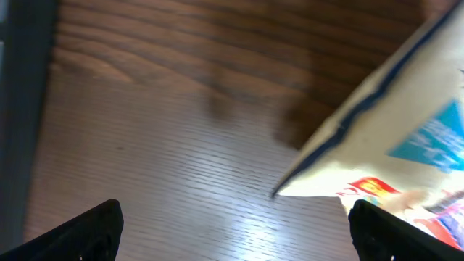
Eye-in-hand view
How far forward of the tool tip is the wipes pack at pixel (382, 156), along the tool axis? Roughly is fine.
2 centimetres.

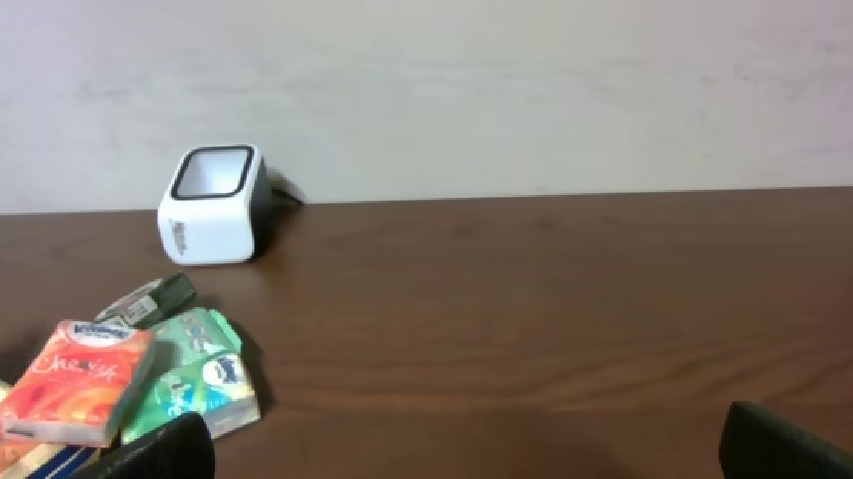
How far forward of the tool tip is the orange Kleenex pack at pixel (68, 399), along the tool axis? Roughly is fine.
14 centimetres.

